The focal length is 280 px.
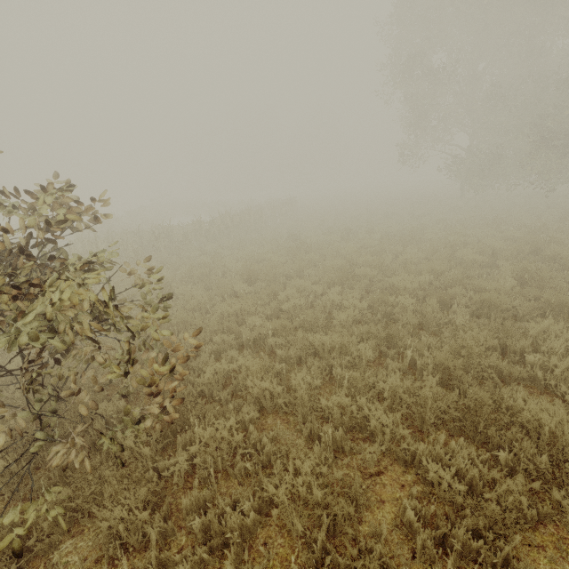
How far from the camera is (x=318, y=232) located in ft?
56.8

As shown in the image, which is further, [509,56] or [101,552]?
[509,56]

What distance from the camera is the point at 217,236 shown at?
17109mm

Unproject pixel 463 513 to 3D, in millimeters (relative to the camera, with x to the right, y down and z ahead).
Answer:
(1776, 2269, 2820)

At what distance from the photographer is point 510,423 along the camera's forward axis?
3.45 m

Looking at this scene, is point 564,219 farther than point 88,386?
Yes

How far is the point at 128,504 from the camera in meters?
2.94

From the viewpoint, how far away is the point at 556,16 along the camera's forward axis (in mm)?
15938

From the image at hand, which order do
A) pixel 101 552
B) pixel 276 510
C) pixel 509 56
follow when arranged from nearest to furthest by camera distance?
1. pixel 276 510
2. pixel 101 552
3. pixel 509 56

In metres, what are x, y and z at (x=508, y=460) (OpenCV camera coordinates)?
(2.56, 2.01, 3.24)

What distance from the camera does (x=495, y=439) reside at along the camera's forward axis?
134 inches

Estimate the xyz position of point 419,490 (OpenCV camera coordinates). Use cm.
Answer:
(152, 232, 321)

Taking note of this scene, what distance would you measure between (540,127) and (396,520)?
21807 millimetres

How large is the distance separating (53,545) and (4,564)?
1.30ft

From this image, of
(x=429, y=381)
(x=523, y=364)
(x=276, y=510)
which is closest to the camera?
(x=276, y=510)

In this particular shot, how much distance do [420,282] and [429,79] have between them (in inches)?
710

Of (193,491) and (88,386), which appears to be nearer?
(193,491)

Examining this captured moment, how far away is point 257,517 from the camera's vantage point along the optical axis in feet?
9.48

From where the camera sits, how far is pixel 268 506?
3.12 m

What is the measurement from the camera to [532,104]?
57.9 feet
